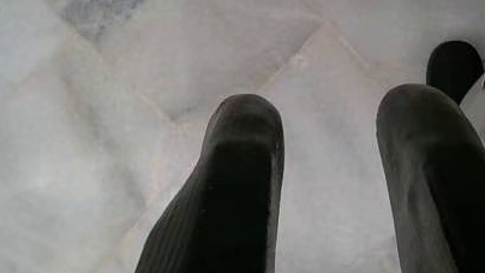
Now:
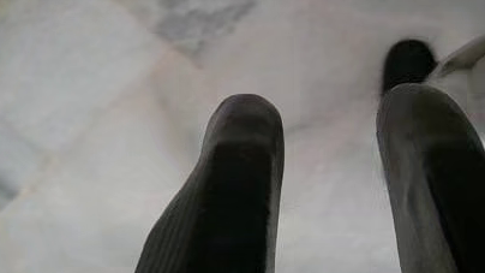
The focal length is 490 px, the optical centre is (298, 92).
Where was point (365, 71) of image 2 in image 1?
[247, 60]
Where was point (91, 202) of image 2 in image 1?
[5, 170]
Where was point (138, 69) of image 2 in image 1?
[47, 49]
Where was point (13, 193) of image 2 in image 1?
out of view
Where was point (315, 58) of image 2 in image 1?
[202, 46]
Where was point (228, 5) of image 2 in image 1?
out of view
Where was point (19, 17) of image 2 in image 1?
out of view
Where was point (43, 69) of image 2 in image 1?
out of view
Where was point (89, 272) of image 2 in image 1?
[2, 233]
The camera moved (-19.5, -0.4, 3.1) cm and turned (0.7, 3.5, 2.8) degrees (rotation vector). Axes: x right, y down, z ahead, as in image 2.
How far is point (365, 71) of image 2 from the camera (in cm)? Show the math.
In image 1: (247, 60)
Lens distortion: small
Corrected for the turn = (247, 60) rotated by (-0.7, -3.5, -2.8) degrees = (215, 69)
Parallax in x = 215 − 365 = -150 px
Pixels from centre = 215 − 298 = -83 px
Depth = (focal length × move right − pixels from centre × move ahead) / parallax = (490 × (-19.5) − (-83) × 3.1) / (-150) = (-9555 − (-257.3)) / (-150) = -9297.7 / (-150) = 62.0 cm
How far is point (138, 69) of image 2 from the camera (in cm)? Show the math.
In image 1: (47, 49)
Lens distortion: small
Corrected for the turn = (47, 49) rotated by (-0.7, -3.5, -2.8) degrees = (6, 67)
Parallax in x = 6 − 138 = -132 px
Pixels from centre = 6 − 298 = -292 px
Depth = (focal length × move right − pixels from centre × move ahead) / parallax = (490 × (-19.5) − (-292) × 3.1) / (-132) = (-9555 − (-905.2)) / (-132) = -8649.8 / (-132) = 65.5 cm
